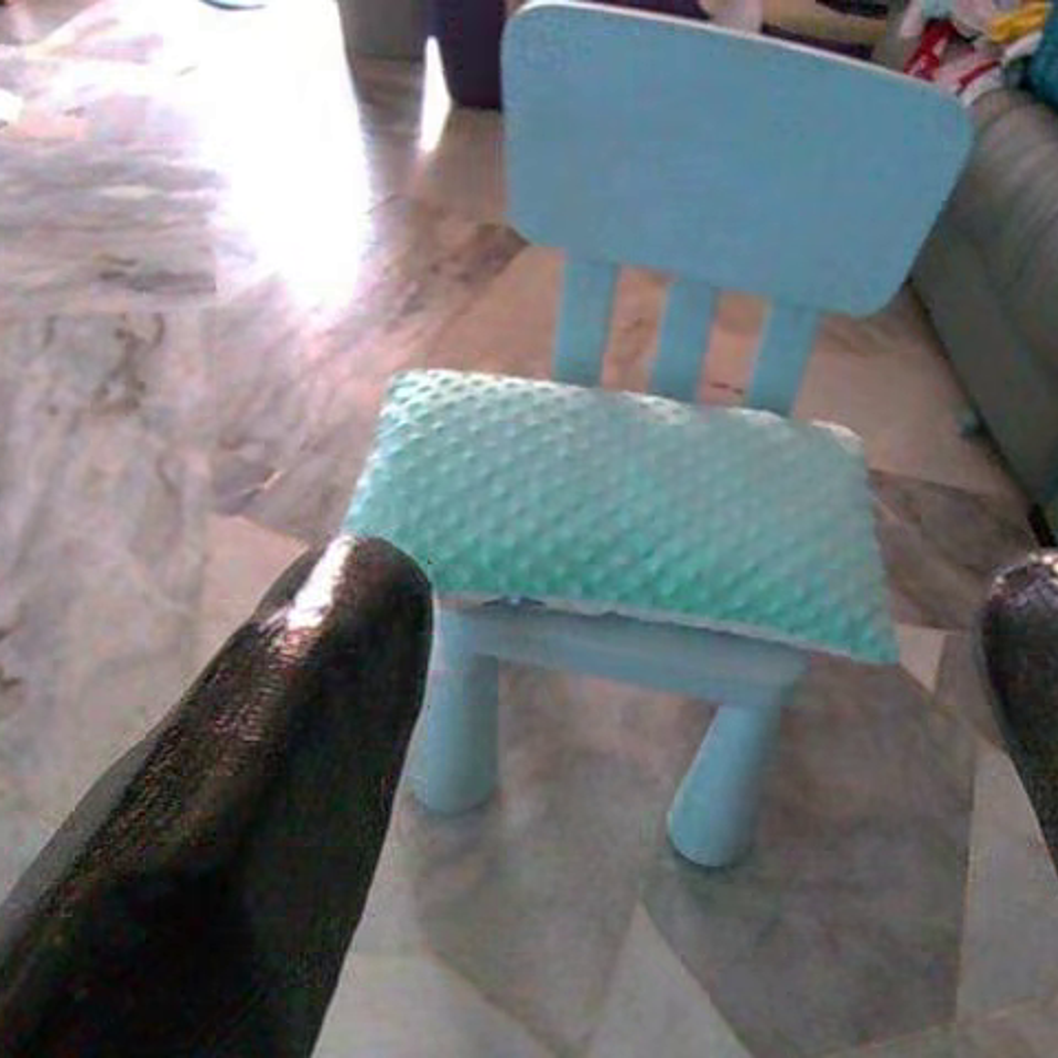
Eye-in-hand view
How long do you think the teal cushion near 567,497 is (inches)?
Best guess, 15.9 in.
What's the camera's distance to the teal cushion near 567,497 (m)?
Its depth is about 0.685 m.
